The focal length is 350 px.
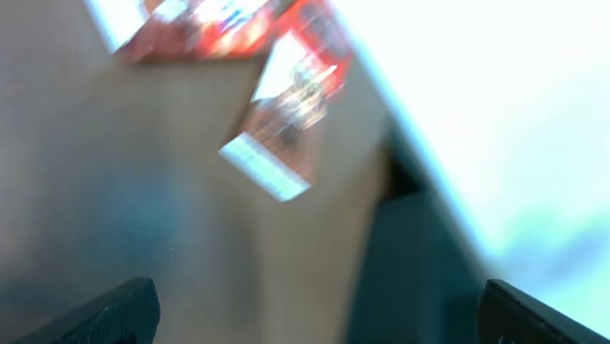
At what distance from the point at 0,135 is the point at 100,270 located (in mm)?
81

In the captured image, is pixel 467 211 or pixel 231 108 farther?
pixel 467 211

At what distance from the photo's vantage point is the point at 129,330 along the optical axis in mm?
85

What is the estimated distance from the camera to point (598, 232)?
722 mm

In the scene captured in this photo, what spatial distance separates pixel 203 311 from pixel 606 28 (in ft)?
2.243

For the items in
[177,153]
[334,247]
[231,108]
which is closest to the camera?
[177,153]

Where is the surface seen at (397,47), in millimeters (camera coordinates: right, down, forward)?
(160, -215, 603)

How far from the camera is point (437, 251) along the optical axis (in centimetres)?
35.0

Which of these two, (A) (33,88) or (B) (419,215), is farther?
(B) (419,215)

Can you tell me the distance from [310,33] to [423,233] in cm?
25.4

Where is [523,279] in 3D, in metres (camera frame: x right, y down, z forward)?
(0.541, 0.267, 0.844)

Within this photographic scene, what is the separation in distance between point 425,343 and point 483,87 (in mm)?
496

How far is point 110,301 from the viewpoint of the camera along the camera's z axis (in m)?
0.078

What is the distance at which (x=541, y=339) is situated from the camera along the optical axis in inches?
2.67

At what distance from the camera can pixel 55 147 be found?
0.187 m

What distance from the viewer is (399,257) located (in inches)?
13.42

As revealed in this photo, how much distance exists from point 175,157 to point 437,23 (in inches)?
19.88

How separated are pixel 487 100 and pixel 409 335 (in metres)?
0.496

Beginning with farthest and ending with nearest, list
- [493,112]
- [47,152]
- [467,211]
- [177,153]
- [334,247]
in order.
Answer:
[467,211]
[493,112]
[334,247]
[177,153]
[47,152]

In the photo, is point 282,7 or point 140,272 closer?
point 140,272

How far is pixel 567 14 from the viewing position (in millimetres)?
523

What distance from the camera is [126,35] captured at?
21.5 cm

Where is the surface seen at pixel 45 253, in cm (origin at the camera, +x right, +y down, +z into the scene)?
(-12.4, 3.9, 16.9)
